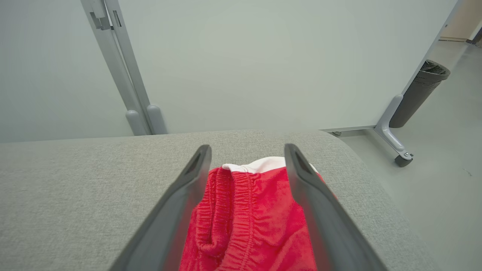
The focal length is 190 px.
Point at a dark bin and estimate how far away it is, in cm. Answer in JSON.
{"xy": [434, 72], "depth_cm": 66.9}
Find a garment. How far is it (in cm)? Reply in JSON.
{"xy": [248, 235], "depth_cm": 14.1}
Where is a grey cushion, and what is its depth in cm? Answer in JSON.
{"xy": [84, 185], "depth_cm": 21.5}
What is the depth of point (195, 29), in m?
0.444
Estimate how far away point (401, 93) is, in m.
0.672
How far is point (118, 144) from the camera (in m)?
0.281
